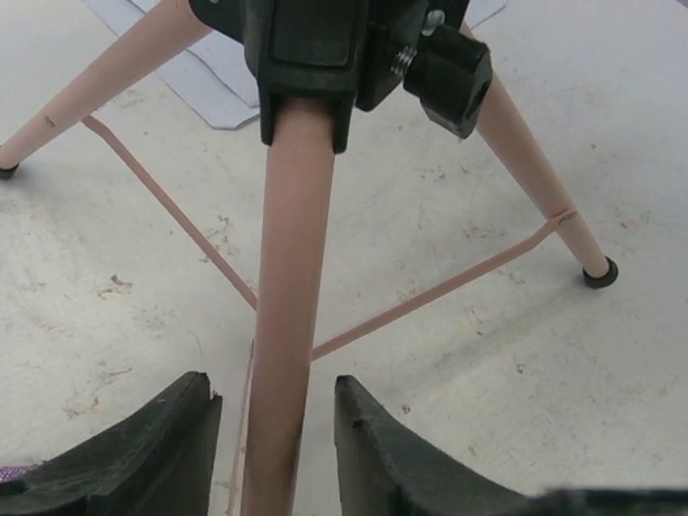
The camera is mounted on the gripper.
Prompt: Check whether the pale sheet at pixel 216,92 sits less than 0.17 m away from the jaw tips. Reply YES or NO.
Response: NO

